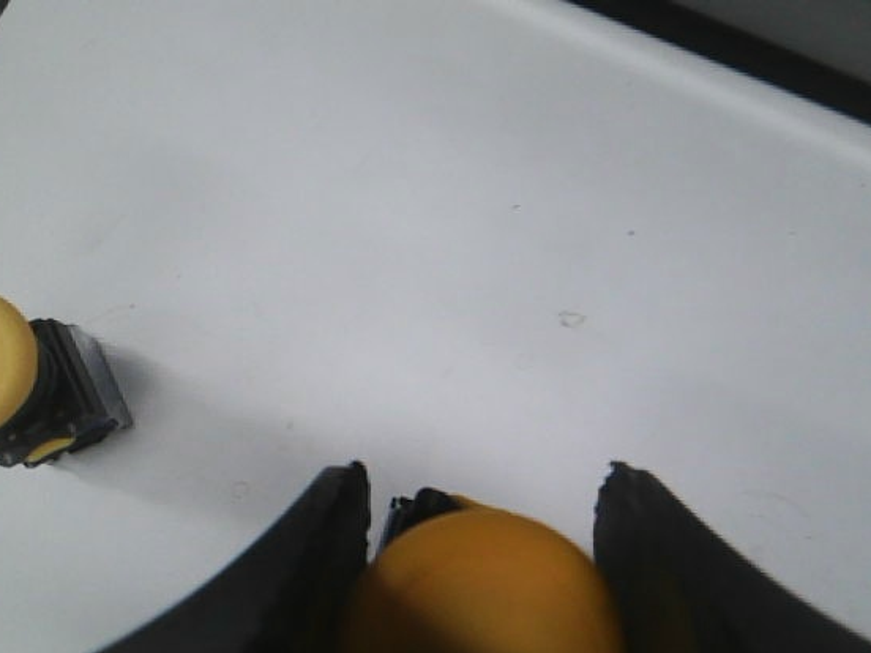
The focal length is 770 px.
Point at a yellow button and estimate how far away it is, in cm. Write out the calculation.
Location: (7, 346)
Edge pixels: (7, 303), (7, 420)
Span in the image = 420 - 303 = 117 px
Actual span ≈ 2.7 cm
Depth = focal length × actual span / span in the image = 770 × 2.7 / 117 = 17.8 cm
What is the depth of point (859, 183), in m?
0.314
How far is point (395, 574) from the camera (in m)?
0.097
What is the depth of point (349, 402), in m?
0.267
